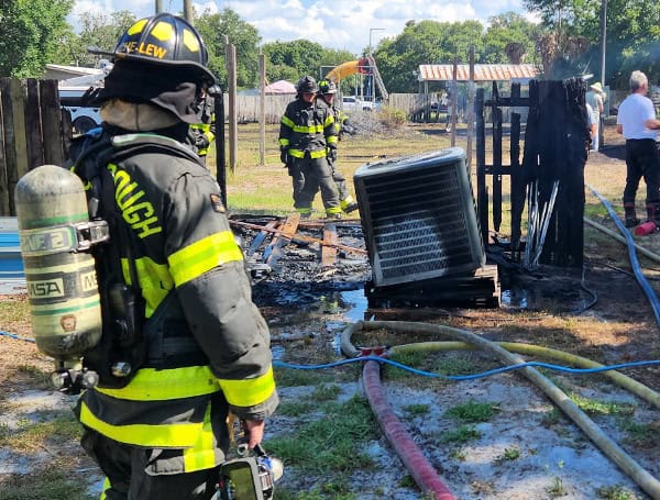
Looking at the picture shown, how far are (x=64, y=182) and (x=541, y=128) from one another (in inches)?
242

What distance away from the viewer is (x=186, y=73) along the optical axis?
2.22 meters

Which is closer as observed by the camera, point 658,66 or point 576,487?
point 576,487

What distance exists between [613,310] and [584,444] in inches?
112

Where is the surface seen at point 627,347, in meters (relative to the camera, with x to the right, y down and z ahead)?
(2.14, 0.70, 5.40)

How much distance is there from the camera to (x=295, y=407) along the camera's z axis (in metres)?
4.43

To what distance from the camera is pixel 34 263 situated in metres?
2.02

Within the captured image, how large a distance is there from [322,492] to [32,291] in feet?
6.30

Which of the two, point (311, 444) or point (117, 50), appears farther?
point (311, 444)

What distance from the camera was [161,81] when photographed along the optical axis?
2170 mm

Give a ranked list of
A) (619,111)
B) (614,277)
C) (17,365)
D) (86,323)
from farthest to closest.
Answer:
(619,111) → (614,277) → (17,365) → (86,323)

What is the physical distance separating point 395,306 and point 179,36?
177 inches

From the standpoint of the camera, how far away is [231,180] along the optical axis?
1602 cm

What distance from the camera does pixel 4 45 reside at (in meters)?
36.2

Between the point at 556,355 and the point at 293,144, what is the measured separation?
699 centimetres

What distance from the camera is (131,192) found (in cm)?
207

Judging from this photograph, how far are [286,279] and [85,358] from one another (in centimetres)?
544

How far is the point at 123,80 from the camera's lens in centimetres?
215

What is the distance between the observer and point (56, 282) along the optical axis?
79.0 inches

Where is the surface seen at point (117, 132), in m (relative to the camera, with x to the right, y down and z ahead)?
(-0.63, -0.35, 2.22)

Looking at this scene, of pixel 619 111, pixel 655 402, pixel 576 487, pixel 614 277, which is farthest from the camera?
pixel 619 111

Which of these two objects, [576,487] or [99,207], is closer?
[99,207]

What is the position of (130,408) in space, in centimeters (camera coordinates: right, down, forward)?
(-57, 46, 216)
